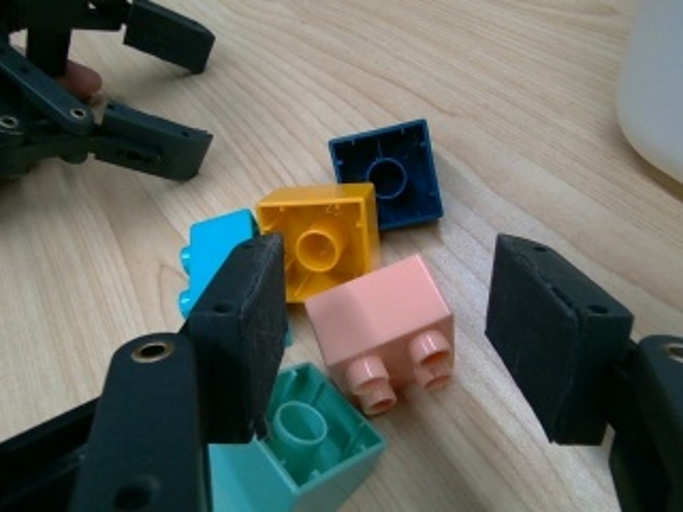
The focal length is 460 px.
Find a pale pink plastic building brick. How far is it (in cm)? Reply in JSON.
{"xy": [380, 316], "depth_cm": 10.9}
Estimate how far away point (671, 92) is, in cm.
12.4
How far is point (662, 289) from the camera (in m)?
0.131
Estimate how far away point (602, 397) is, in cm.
7.5
